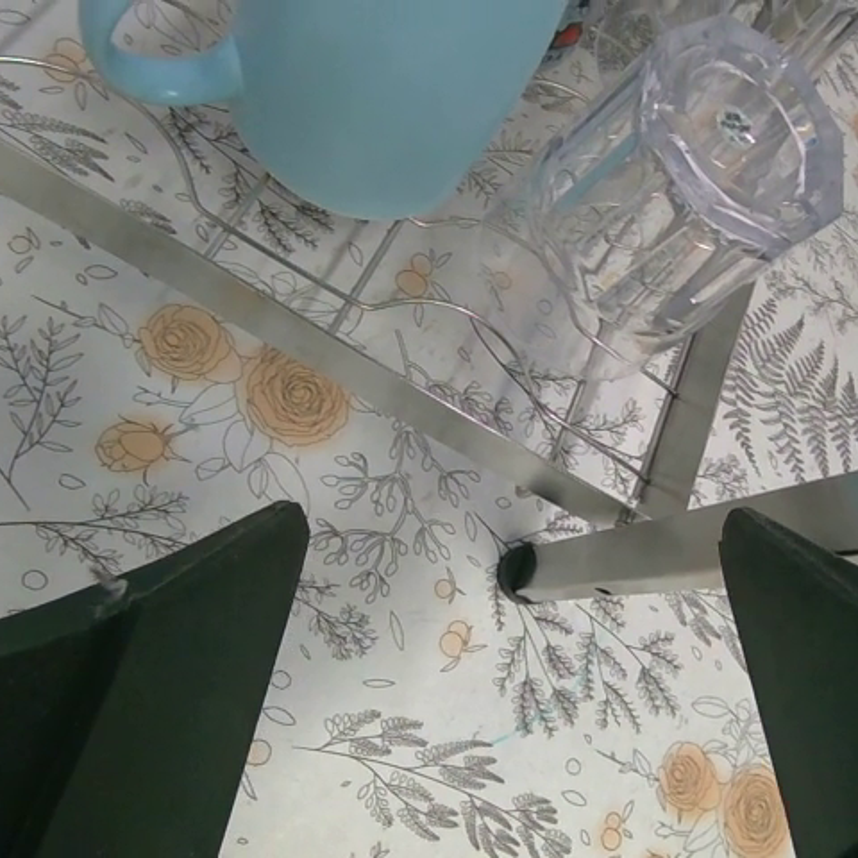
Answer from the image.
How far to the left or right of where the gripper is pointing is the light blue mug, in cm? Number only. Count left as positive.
+3.6
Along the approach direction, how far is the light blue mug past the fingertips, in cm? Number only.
9.5
